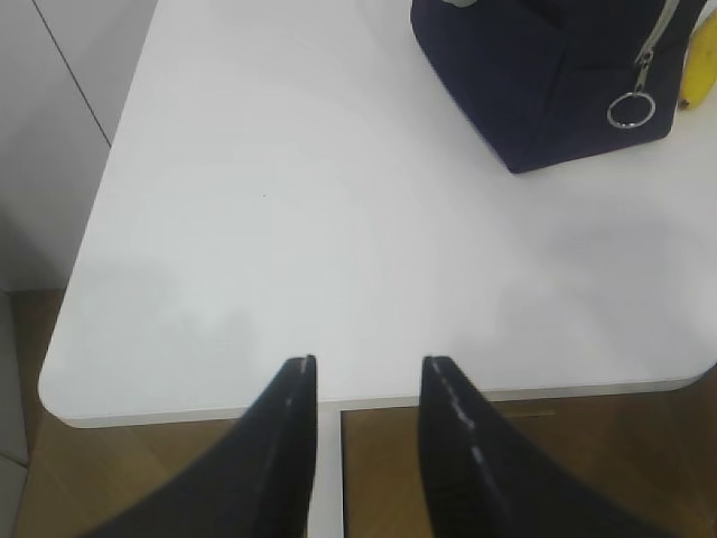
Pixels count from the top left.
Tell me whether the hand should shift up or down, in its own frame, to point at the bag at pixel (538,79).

Up

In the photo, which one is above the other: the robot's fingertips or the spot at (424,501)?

The robot's fingertips

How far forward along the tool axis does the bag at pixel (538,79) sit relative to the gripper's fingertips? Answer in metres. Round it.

Roughly 0.28 metres

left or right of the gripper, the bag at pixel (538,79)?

Right

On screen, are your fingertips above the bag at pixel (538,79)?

No

